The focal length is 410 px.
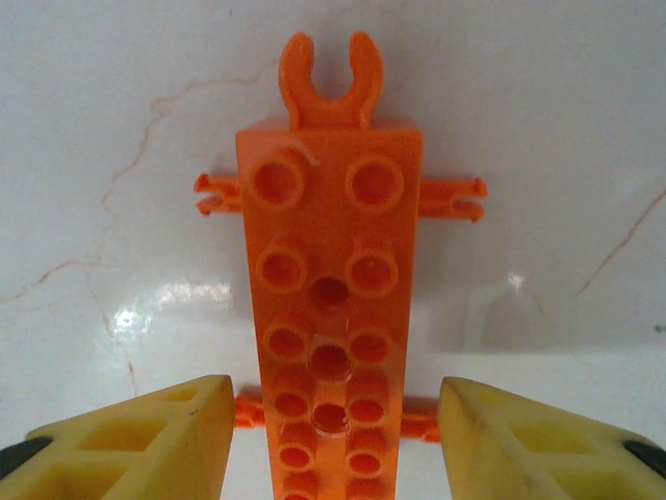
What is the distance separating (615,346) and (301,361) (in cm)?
7.6

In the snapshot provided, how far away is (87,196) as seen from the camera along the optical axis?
97mm

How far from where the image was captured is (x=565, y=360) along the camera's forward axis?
101mm

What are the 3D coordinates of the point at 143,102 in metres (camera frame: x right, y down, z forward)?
(-0.040, -0.031, 0.087)

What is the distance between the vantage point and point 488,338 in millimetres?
101

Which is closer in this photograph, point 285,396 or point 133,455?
point 133,455

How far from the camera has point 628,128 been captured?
0.257 ft

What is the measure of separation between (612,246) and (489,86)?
45 millimetres

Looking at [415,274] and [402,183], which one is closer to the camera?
[402,183]

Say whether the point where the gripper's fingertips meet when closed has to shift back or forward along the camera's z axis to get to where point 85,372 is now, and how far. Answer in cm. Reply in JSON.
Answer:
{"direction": "forward", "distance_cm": 2.7}

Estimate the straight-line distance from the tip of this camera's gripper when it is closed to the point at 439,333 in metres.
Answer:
0.030

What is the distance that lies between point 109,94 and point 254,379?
8.0 centimetres

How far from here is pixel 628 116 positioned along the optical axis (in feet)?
0.254

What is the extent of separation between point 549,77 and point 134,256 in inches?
3.95

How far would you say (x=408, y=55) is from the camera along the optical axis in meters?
0.077

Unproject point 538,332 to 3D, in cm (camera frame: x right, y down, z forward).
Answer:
(5.1, 2.0, 9.9)

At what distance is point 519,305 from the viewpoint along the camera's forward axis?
0.097m

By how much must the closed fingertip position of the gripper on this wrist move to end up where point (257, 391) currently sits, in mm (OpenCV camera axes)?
(-22, 7, 23)

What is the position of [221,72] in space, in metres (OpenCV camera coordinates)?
(-0.022, -0.036, 0.082)

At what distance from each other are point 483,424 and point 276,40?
0.080 metres

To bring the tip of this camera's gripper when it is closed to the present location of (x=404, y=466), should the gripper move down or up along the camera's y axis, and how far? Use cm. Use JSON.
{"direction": "down", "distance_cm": 3.2}

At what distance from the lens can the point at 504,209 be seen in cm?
8.8

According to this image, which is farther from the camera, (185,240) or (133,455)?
(185,240)

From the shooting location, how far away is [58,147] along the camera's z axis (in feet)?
0.304

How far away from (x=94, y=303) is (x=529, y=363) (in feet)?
0.379
